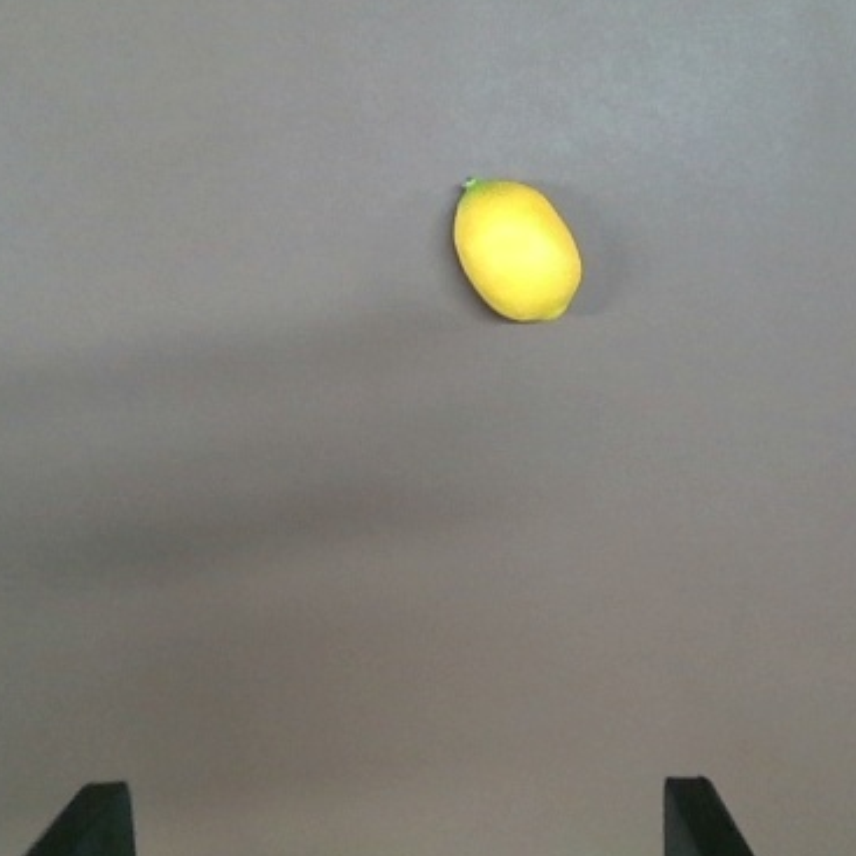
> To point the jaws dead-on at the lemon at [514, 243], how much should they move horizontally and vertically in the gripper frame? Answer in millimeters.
right: 44 mm, then up: 141 mm
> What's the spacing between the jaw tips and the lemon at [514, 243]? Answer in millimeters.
384 mm
